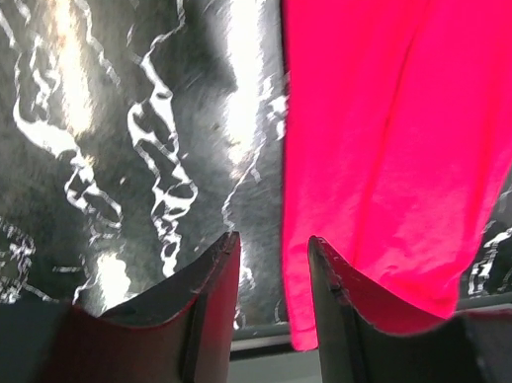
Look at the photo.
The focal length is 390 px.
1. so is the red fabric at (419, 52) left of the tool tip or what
nope
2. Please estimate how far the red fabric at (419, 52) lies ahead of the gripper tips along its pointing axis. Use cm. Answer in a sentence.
Ignoring sideways offset, the red fabric at (419, 52) is ahead of the fingertips along the gripper's pointing direction by 12.1 cm.
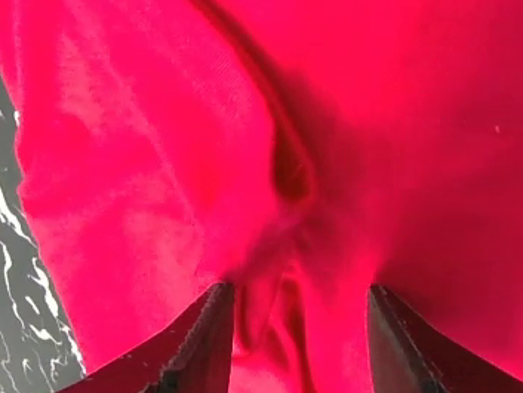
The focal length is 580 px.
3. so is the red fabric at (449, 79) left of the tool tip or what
nope
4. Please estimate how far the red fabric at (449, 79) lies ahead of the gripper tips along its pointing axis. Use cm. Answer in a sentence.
Ignoring sideways offset, the red fabric at (449, 79) is ahead of the fingertips along the gripper's pointing direction by 1.8 cm.
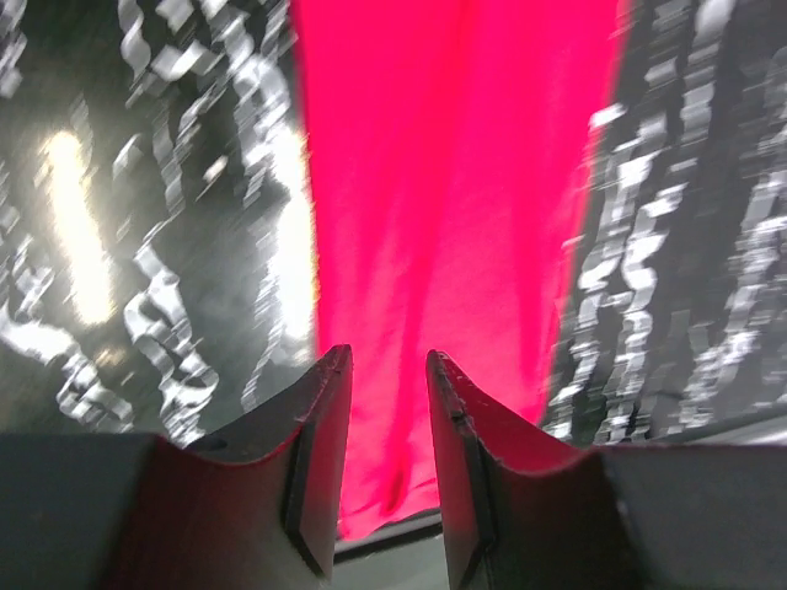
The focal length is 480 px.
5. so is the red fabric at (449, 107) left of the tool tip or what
nope
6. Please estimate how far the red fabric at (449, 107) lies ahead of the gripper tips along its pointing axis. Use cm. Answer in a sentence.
Ignoring sideways offset, the red fabric at (449, 107) is ahead of the fingertips along the gripper's pointing direction by 15.8 cm.
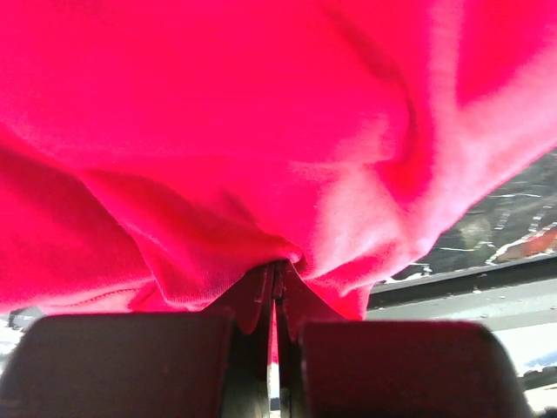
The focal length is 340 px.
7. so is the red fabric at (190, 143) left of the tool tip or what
yep
